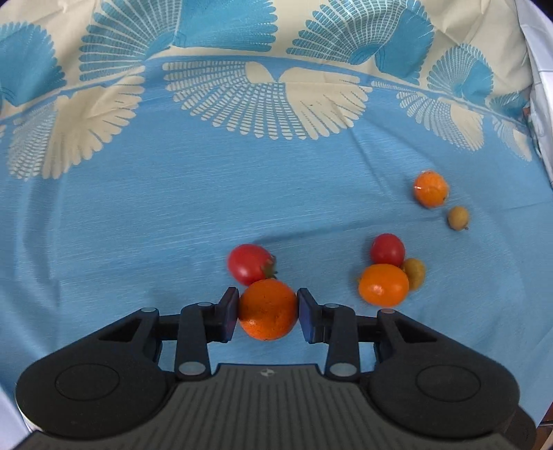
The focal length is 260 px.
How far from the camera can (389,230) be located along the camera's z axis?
221 millimetres

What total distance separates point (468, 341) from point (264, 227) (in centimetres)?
22.6

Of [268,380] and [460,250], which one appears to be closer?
[268,380]

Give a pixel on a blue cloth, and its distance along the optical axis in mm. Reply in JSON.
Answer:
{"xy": [173, 208], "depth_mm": 205}

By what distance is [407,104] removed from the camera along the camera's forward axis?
0.318 metres

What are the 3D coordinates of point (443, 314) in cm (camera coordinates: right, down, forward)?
(15.9, 7.5, 18.7)

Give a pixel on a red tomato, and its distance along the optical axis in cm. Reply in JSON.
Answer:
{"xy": [250, 264], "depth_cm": 17.4}

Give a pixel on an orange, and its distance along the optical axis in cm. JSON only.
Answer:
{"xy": [268, 310], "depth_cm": 13.4}

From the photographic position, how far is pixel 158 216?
0.200 m

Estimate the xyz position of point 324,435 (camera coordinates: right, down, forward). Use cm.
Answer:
(1.1, 4.2, 4.0)

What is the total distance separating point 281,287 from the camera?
140 millimetres

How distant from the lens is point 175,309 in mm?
170

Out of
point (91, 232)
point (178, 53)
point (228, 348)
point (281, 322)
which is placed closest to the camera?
point (281, 322)

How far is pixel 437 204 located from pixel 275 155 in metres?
0.175

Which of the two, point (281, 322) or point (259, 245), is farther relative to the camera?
point (259, 245)

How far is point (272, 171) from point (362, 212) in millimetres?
91

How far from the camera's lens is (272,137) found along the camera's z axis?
0.251m

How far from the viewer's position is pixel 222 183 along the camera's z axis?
0.220 m

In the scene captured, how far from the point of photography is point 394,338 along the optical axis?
7.3 cm

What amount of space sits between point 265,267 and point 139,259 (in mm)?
99
